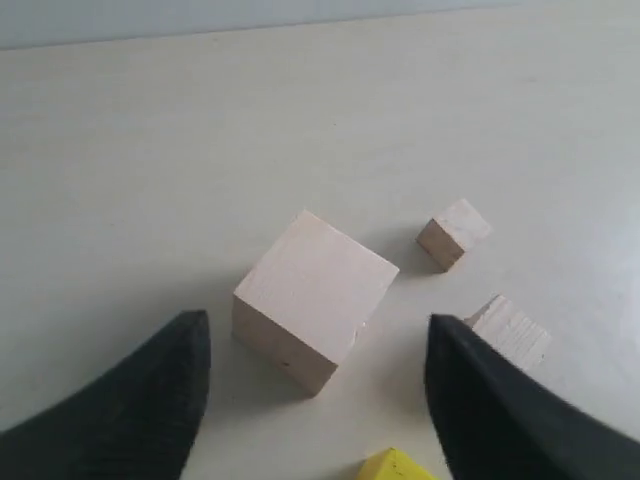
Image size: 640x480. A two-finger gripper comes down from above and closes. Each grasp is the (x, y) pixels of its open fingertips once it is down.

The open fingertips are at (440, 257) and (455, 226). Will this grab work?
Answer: No

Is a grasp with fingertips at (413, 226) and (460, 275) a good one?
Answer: Yes

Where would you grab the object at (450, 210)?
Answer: [[424, 206], [469, 283]]

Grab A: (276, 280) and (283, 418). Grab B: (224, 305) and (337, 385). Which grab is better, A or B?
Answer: B

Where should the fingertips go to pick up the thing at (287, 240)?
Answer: [[224, 305], [340, 382]]

